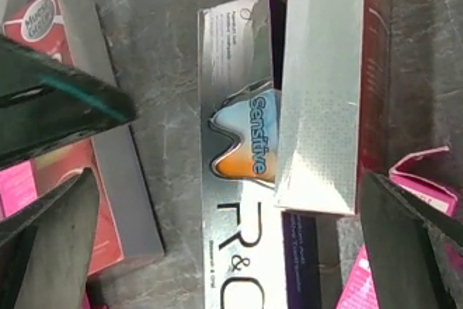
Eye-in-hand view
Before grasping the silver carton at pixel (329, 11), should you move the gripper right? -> yes
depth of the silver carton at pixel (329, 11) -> 0.255m
